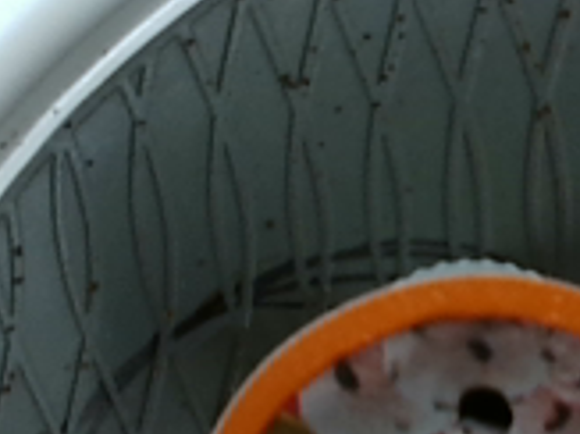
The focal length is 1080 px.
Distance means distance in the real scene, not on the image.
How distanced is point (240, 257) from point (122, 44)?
30 mm

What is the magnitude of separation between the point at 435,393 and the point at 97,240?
0.205 feet

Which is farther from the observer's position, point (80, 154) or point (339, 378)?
point (80, 154)

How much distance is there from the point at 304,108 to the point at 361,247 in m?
0.019

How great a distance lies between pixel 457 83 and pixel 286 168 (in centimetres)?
2.4

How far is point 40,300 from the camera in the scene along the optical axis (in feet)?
0.480

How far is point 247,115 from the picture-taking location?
136 millimetres

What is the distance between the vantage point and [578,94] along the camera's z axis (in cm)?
12.7

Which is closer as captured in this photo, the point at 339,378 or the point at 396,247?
the point at 339,378

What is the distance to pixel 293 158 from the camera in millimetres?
136

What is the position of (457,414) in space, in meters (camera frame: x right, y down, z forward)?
(0.015, 0.017, 0.095)

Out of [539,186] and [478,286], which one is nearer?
[478,286]

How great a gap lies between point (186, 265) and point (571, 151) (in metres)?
0.051

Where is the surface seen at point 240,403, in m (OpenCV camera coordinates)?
(-0.004, 0.016, 0.096)

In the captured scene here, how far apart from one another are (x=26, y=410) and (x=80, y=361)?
0.010 meters

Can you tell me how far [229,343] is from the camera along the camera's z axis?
0.466ft

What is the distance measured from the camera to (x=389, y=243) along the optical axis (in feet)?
0.445

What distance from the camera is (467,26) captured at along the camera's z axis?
12.9 centimetres

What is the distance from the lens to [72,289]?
145 mm

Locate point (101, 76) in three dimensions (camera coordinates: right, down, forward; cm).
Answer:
(-2.3, -1.7, 13.9)

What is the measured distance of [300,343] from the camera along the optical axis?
0.094m
